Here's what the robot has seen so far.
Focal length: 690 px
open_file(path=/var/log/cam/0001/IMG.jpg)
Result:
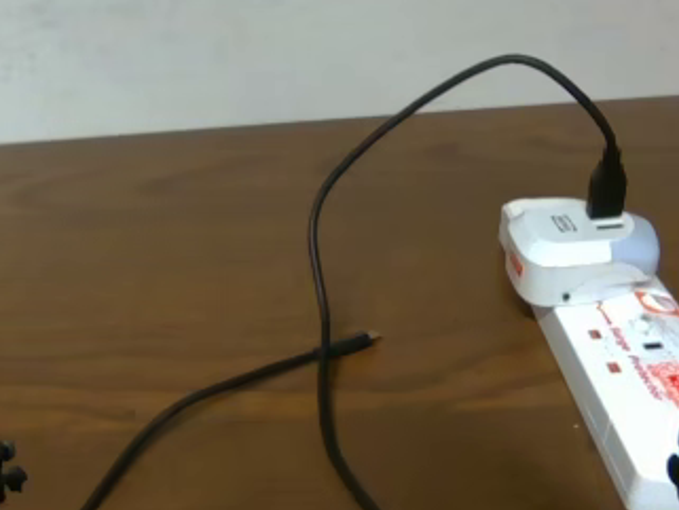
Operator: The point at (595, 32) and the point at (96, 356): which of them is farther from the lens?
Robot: point at (595, 32)
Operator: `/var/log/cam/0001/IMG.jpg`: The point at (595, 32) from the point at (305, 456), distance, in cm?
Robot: 44.9
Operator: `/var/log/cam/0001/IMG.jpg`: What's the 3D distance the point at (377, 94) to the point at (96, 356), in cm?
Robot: 34.5
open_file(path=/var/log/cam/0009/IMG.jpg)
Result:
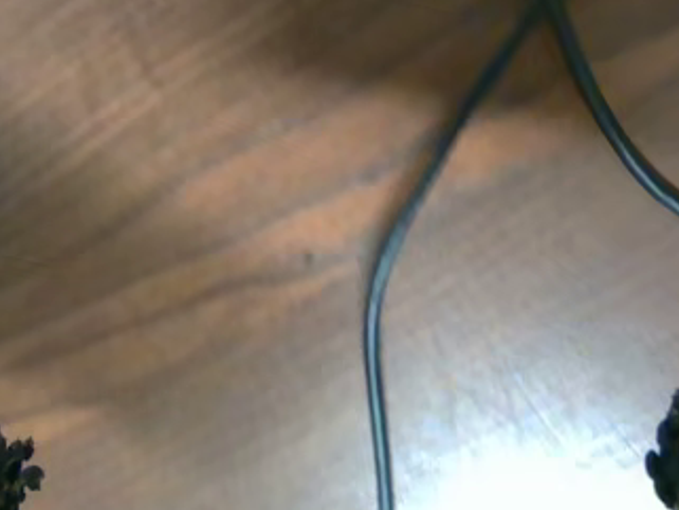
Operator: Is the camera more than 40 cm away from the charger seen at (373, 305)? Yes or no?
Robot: No
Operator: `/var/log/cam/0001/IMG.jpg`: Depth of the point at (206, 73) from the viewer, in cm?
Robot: 57.9
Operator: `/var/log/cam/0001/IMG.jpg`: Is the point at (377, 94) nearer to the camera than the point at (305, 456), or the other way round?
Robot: point at (305, 456)
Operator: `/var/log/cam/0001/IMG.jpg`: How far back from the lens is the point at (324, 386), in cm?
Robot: 33.3
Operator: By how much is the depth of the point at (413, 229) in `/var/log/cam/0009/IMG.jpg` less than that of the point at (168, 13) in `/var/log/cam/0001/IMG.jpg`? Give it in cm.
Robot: 34.1
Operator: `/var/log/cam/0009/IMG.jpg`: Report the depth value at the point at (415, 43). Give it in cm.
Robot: 20.5
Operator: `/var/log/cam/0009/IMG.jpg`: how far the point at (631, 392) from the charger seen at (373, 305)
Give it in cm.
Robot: 7.8
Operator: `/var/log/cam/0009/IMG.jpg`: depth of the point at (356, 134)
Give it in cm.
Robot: 21.2
